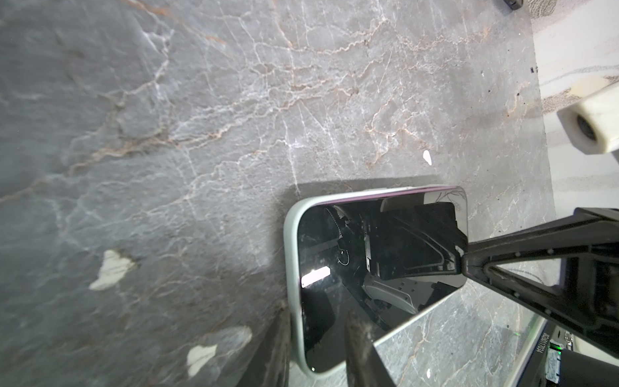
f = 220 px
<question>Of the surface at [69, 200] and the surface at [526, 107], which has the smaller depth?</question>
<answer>The surface at [69, 200]</answer>
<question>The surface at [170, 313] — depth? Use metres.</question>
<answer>Around 0.077 metres</answer>
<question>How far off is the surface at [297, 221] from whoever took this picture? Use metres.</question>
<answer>Around 0.095 metres</answer>
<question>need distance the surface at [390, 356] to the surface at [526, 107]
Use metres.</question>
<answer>Around 0.424 metres</answer>
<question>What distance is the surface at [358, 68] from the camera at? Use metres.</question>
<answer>Around 0.135 metres</answer>
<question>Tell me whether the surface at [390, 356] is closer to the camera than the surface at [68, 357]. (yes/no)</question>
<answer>No</answer>
